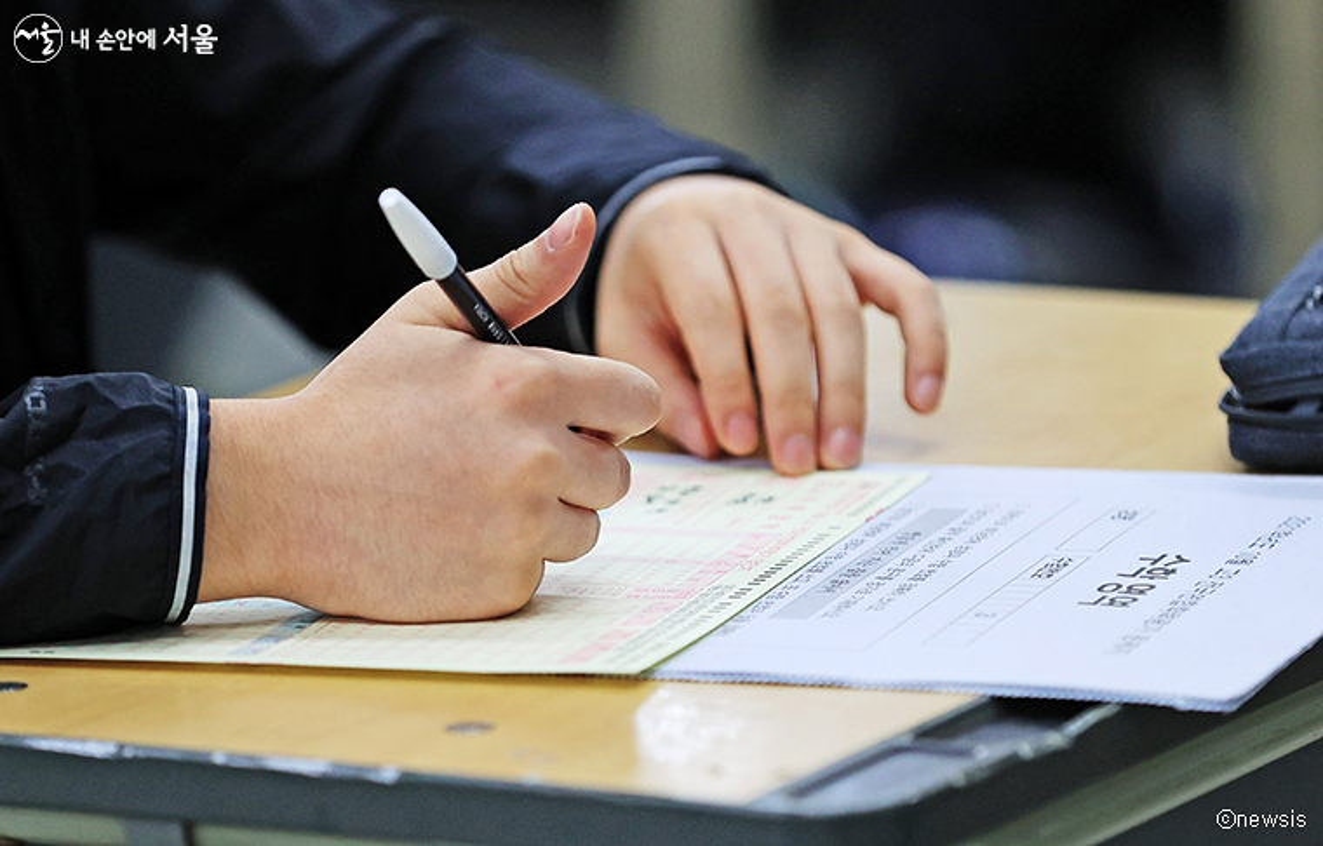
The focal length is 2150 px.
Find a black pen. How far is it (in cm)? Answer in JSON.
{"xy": [443, 265], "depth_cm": 58.1}
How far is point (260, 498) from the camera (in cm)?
59.3
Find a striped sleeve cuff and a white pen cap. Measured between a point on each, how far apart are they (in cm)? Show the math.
Striped sleeve cuff: at (190, 498), depth ≈ 58.4 cm
White pen cap: at (418, 235), depth ≈ 57.8 cm
Gap across the image ≈ 9.5 cm
Depth gap = 58.4 - 57.8 = 0.6 cm
Distance = √(gap across the image² + depth gap²) = √(9.5² + 0.6²) = 9.5 cm
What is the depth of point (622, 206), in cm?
83.5
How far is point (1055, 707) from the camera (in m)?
0.512
